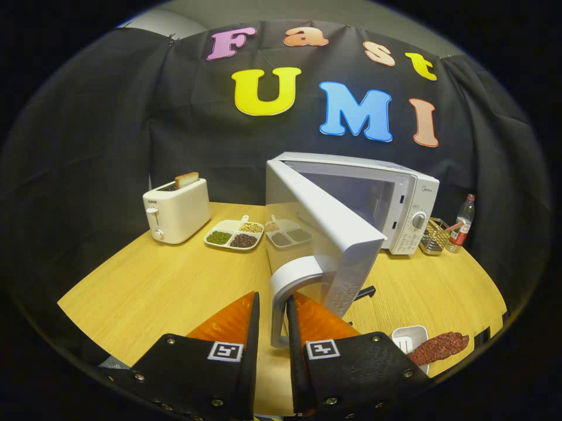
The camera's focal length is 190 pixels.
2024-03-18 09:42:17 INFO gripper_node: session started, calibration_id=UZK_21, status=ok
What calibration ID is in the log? The calibration ID in the log is UZK_21.
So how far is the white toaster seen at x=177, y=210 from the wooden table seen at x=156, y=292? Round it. 25 cm.
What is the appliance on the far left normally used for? Toasting bread
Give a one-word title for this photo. Kitchenware
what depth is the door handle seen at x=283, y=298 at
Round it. 12 cm.
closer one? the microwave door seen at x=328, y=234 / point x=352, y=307 The microwave door seen at x=328, y=234.
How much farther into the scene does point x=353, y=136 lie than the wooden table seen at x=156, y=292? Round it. 45 cm.
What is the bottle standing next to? A small metal basket
